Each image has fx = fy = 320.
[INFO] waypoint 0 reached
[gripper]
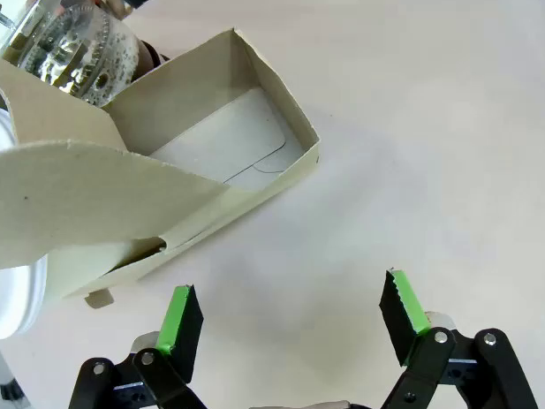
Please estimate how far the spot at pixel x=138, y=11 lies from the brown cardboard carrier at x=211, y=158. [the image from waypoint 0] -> about 19.2 centimetres
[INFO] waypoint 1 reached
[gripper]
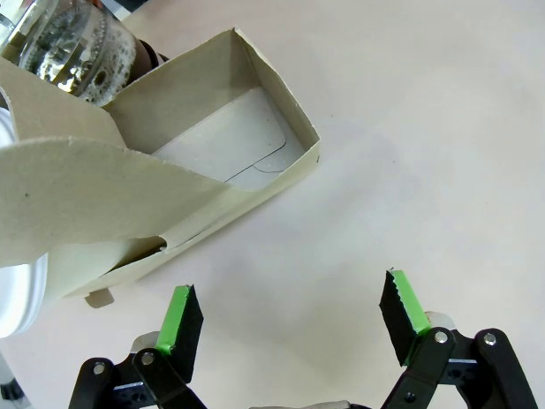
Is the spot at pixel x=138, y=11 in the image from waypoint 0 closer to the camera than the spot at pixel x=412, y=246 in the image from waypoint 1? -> no
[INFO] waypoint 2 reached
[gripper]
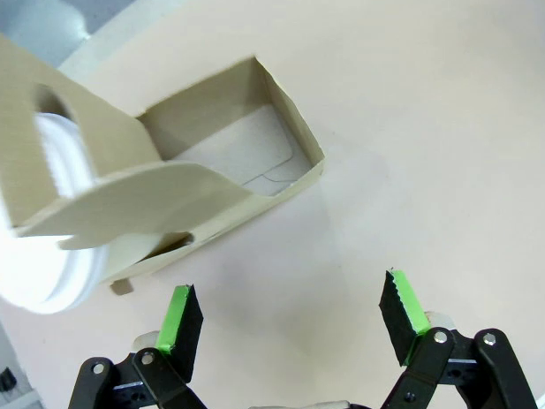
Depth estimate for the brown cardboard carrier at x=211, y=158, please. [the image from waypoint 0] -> about 25.2 centimetres
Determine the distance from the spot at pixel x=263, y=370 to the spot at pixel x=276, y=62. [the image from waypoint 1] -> about 25.4 centimetres
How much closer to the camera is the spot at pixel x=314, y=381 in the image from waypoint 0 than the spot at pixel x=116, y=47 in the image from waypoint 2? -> 113.2 centimetres
